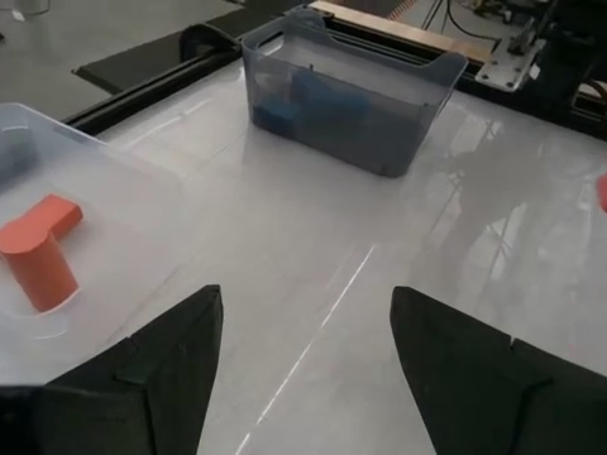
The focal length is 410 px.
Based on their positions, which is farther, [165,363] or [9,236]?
[9,236]

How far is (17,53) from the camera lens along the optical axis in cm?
217.7

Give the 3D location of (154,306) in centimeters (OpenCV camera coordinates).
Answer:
(-10.0, 5.3, 26.7)

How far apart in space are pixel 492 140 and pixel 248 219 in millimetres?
296

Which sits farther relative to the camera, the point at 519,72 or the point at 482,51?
the point at 482,51

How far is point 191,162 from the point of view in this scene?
1.245 feet

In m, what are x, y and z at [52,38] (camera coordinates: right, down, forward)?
(-1.517, -1.143, 2.348)

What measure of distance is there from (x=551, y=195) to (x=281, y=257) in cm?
27.6

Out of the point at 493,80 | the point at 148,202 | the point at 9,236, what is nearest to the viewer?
the point at 9,236

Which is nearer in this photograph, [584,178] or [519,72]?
[584,178]

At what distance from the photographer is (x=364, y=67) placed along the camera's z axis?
46.4 cm

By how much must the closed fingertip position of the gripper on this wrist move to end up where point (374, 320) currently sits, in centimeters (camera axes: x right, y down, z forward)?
(4.7, 4.4, 17.4)

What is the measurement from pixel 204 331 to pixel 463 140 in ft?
1.433

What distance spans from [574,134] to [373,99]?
0.946 ft

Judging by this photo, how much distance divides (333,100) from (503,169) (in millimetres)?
192

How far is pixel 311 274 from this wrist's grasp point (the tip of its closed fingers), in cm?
19.5

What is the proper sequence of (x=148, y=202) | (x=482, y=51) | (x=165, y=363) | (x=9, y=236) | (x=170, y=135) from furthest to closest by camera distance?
(x=482, y=51) → (x=170, y=135) → (x=148, y=202) → (x=9, y=236) → (x=165, y=363)

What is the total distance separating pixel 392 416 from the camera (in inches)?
9.39

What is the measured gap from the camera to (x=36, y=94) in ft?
6.276

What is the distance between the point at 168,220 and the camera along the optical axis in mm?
324

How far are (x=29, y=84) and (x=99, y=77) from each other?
0.347m

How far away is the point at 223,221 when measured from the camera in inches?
13.02

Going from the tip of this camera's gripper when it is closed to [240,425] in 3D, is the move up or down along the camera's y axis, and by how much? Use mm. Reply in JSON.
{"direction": "down", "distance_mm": 89}

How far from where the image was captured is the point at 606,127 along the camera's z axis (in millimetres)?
483

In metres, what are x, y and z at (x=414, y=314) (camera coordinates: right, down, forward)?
(0.024, 0.019, 0.093)

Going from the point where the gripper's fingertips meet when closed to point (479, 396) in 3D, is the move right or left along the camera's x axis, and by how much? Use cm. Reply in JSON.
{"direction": "right", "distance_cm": 2.8}

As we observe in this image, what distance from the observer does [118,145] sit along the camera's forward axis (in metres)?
0.387
